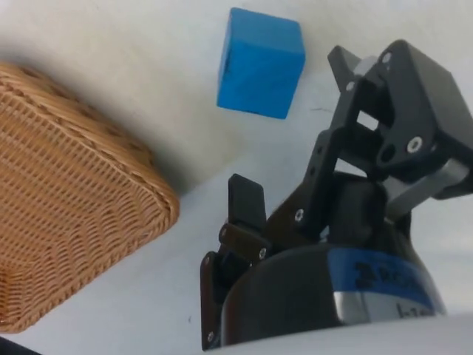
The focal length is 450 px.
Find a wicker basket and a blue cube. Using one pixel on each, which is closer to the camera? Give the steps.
Wicker basket: pixel (66, 186), depth ≈ 40.0 cm
Blue cube: pixel (261, 62), depth ≈ 28.0 cm
Compare the depths: 28.0 < 40.0
Closer: blue cube
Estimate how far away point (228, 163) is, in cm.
40.2
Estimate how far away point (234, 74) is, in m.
0.28
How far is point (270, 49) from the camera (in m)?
0.28
